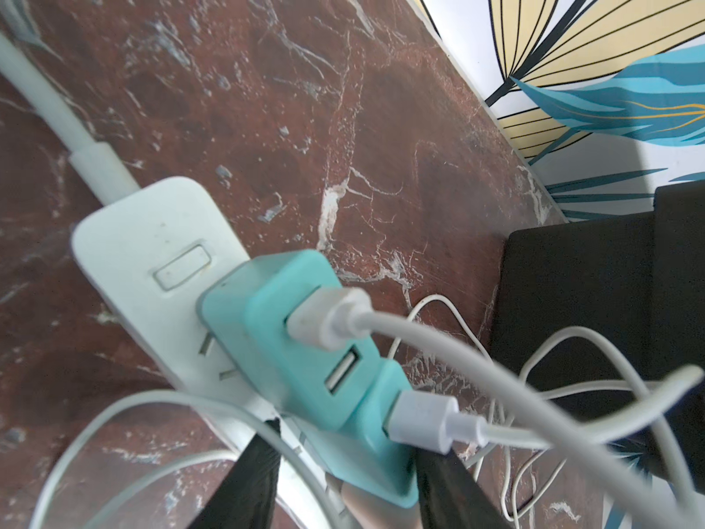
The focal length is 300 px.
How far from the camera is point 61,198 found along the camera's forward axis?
0.309 feet

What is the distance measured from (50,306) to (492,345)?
0.284 meters

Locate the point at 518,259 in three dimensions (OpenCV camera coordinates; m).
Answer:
(0.149, -0.004, 0.272)

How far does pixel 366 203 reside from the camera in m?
0.179

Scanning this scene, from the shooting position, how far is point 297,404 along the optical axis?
0.081m

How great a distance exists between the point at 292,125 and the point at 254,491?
141 millimetres

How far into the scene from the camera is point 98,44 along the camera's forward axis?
0.101 meters

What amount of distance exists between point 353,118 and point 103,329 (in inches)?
6.00

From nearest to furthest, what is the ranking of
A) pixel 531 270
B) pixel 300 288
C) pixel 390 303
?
1. pixel 300 288
2. pixel 390 303
3. pixel 531 270

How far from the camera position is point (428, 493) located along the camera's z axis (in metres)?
0.079

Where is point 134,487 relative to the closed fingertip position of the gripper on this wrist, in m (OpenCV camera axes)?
(-0.076, 0.025, 0.010)

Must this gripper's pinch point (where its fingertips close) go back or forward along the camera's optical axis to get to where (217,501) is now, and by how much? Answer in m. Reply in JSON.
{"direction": "back", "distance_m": 0.033}

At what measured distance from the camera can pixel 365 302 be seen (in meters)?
0.072

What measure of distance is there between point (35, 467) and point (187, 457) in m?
0.044

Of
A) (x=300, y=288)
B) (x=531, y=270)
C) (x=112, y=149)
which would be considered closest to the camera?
(x=300, y=288)

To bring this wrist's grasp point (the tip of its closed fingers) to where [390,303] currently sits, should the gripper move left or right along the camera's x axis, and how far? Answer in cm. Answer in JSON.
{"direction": "right", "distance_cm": 2.7}

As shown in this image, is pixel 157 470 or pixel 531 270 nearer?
pixel 157 470

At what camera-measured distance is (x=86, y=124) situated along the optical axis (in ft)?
0.322

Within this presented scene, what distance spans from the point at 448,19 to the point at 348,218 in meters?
0.203

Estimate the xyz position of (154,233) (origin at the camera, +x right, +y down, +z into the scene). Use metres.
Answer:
(-0.062, -0.009, 0.090)

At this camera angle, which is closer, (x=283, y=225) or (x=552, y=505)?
(x=283, y=225)

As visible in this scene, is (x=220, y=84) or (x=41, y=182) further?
(x=220, y=84)

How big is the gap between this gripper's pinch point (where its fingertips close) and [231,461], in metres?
0.065

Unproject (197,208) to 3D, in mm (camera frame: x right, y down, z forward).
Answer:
(-52, -17, 98)

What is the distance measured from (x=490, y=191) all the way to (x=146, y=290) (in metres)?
0.276

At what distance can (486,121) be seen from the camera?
0.274m

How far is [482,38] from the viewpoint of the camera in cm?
25.7
